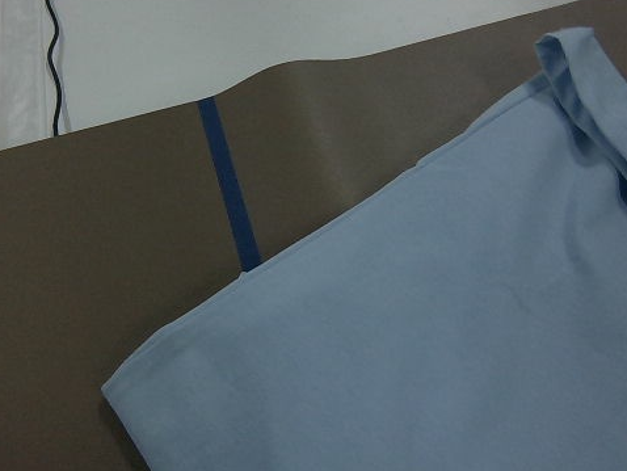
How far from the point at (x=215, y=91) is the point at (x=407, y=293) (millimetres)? roughly 284mm
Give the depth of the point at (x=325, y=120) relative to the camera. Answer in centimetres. roughly 34.0cm
